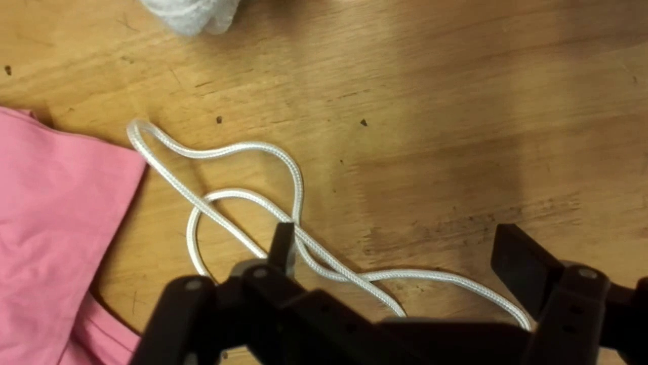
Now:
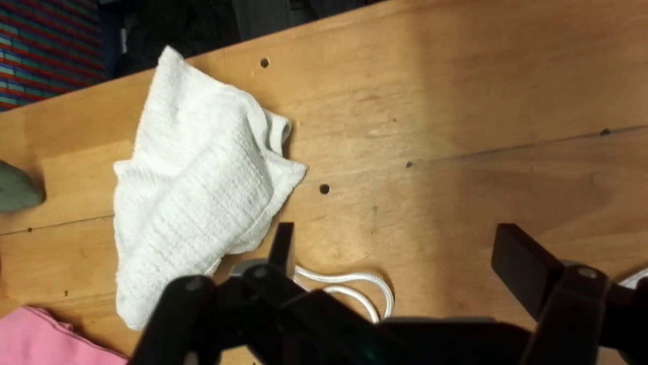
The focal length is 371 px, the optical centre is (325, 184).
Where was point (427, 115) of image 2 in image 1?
out of view
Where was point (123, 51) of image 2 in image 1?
out of view
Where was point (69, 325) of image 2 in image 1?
[29, 111]
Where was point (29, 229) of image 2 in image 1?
out of view
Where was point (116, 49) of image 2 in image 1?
out of view
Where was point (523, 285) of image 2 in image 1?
on the gripper
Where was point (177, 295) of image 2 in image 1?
on the gripper
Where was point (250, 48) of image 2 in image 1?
out of view
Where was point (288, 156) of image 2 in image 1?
out of view
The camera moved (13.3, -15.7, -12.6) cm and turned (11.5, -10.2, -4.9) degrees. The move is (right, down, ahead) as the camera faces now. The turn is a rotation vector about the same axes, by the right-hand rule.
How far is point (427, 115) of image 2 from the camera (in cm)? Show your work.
Match in image 1: out of view, so can't triangulate
Estimated depth ~ 31.2 cm
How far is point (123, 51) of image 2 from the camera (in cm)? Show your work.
Match in image 1: out of view, so can't triangulate
Estimated depth ~ 140.8 cm
